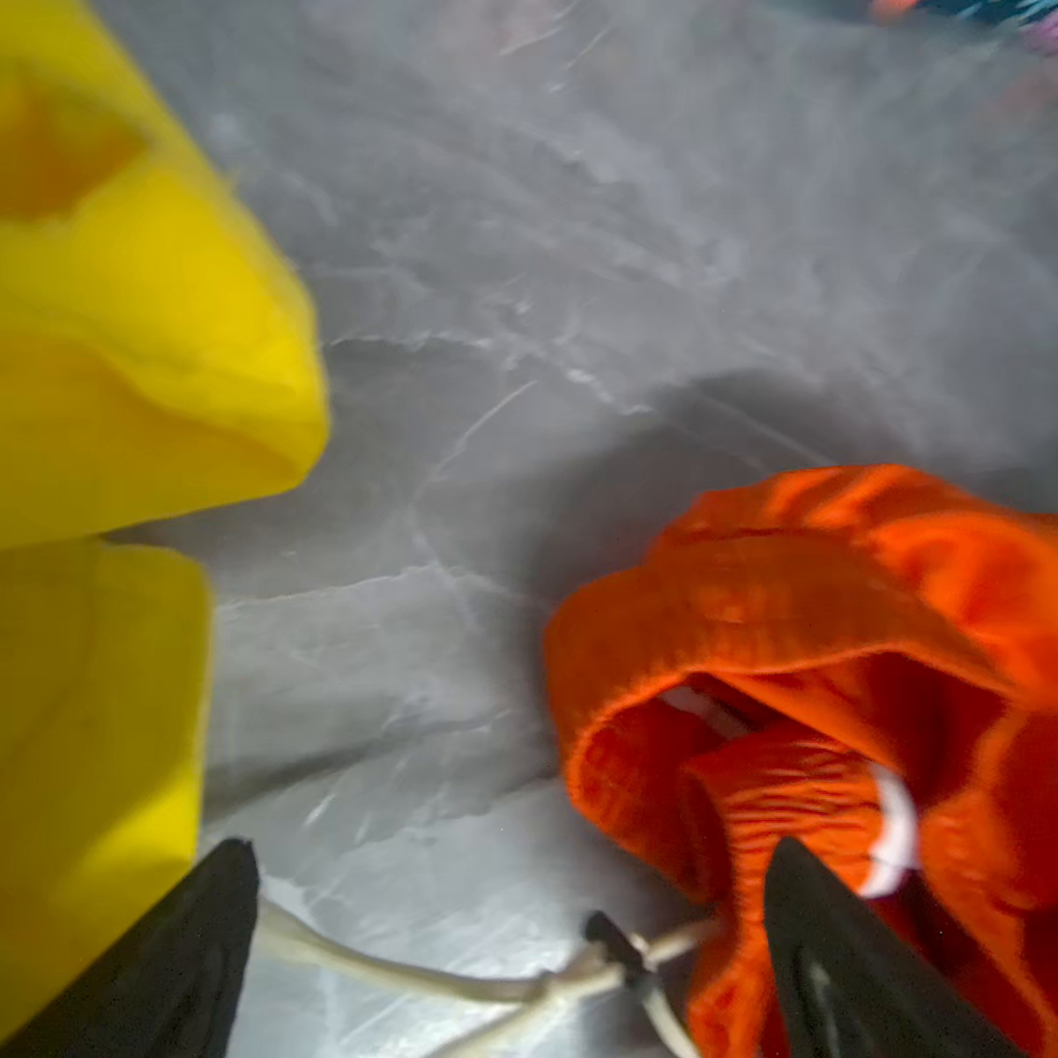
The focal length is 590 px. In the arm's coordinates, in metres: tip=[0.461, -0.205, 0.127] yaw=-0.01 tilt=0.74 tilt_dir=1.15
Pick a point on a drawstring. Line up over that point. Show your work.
Drawstring: pixel (435, 984)
Where the gripper would land: (396, 767)
Gap right in the image: about 0.015 m
Gap up in the image: about -0.064 m
Image right, in the arm's axes = (cos(yaw), sin(yaw)) = (cos(-0.01), sin(-0.01)) = (1.000, -0.010)
Image up, in the arm's axes = (-sin(yaw), cos(yaw)) = (0.010, 1.000)
Move = gap right * image right + gap up * image up = 0.015 * (1.000, -0.010) + (-0.064) * (0.010, 1.000) = (0.014, -0.064) m
New position = tip + move = (0.461, -0.205) + (0.014, -0.064) = (0.475, -0.269) m
Length of the move = sqrt(0.014^2 + (-0.064)^2) = 0.066 m
Already lined up (within 0.02 m)? 0.066 >= 0.02, so no
